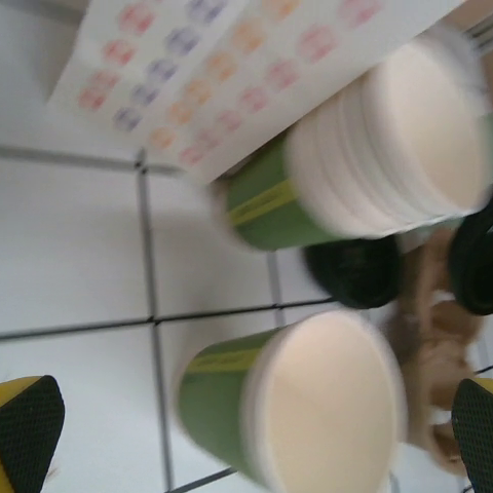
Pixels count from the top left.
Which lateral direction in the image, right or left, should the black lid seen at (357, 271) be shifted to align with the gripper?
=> left
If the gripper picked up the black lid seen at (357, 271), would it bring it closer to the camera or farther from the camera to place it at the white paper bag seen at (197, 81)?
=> closer
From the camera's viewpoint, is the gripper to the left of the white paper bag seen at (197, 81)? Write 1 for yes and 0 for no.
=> 0
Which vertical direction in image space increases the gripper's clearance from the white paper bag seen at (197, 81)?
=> down
